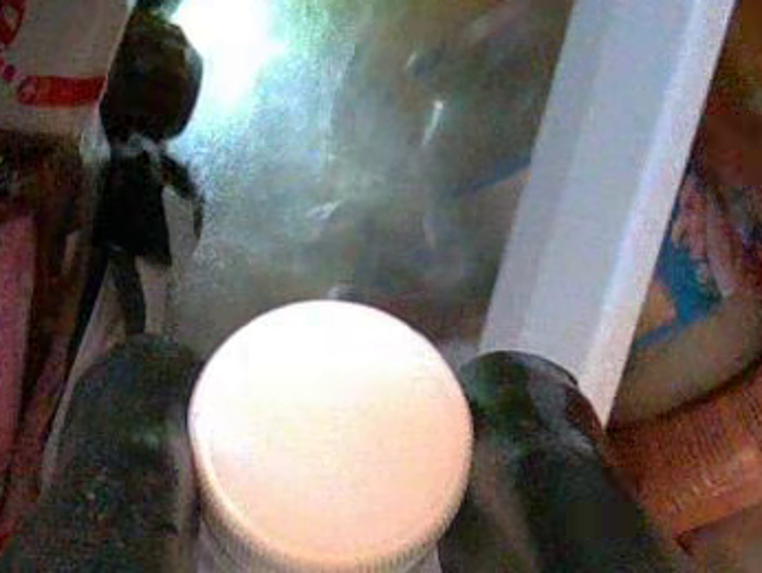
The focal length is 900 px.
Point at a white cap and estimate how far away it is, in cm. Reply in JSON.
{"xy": [329, 415], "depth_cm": 8.5}
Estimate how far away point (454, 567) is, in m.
0.090
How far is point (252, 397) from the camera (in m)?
0.086
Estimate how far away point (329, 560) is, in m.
0.079
